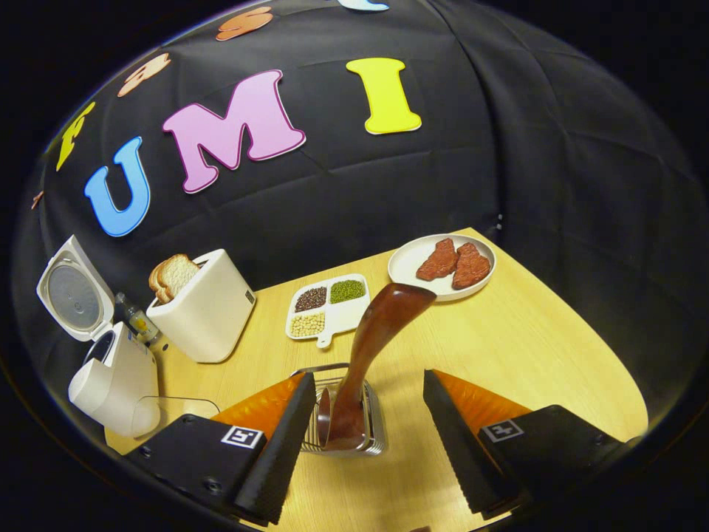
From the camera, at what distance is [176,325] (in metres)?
0.31

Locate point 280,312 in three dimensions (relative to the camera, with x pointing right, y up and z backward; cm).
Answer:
(-15.2, -10.8, -46.0)

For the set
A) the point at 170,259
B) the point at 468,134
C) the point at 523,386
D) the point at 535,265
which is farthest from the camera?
the point at 535,265

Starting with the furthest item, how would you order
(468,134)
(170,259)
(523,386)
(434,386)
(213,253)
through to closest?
1. (468,134)
2. (213,253)
3. (170,259)
4. (523,386)
5. (434,386)

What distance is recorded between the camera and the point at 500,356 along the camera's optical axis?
9.01 inches

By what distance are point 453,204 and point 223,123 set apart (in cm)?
68.7

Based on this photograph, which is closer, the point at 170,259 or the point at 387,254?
the point at 170,259

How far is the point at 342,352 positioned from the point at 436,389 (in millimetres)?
230

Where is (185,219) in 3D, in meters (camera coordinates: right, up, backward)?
(-0.477, 0.152, -0.532)

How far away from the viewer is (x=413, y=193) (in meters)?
0.60

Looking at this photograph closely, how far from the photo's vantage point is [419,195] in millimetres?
603

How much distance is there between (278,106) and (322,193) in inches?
11.62

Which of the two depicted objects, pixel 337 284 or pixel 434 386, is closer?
pixel 434 386

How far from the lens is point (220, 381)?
0.33 metres

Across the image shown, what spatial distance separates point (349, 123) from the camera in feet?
1.58

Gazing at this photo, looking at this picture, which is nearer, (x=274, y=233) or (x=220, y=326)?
(x=220, y=326)

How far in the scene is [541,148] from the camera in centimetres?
41.8

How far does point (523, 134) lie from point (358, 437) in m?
0.81

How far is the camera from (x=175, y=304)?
0.30 meters

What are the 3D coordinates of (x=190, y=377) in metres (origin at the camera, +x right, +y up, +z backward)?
(-0.350, -0.261, -0.355)

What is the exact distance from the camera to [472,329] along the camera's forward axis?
0.28 meters

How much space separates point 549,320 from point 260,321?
51.4cm

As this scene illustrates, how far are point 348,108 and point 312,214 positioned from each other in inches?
12.88
